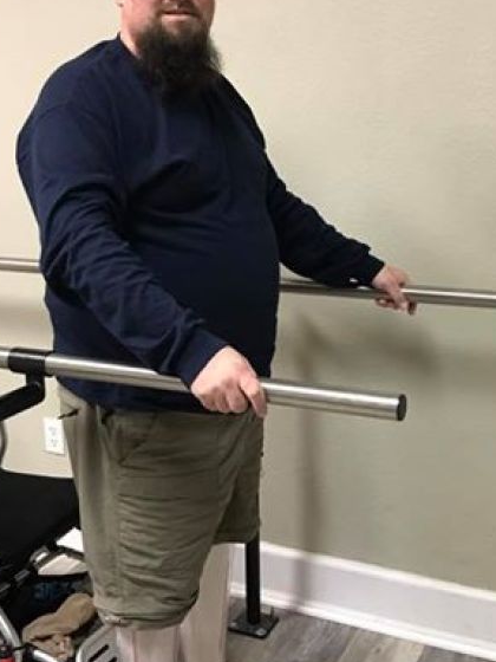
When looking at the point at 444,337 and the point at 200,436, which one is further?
the point at 444,337

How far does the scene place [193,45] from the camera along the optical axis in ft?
4.69

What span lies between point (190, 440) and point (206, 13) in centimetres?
67

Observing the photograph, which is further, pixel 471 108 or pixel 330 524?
pixel 330 524

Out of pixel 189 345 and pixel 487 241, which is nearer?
pixel 189 345

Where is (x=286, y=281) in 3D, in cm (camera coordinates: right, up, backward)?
(7, 9, -183)

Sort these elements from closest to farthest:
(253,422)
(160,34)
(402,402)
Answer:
(402,402), (160,34), (253,422)

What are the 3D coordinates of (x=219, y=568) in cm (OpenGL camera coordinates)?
(-5, -45, -179)

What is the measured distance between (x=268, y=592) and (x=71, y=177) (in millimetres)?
1373

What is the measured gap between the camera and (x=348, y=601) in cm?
223

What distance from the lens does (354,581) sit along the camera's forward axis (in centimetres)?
221

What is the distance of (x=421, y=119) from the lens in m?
1.90

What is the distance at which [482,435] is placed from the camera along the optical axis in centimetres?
202

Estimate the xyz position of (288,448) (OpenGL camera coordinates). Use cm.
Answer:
(10, -28, -223)

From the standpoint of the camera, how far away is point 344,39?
6.30 ft

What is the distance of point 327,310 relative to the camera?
209cm

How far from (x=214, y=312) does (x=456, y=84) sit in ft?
2.46

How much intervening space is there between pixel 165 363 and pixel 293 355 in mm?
948

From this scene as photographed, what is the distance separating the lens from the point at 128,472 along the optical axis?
151 centimetres

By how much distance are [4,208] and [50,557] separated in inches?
36.3

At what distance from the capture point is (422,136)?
1902mm

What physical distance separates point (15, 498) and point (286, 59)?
1094 millimetres

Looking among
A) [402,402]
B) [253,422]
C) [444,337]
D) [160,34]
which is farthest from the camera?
[444,337]
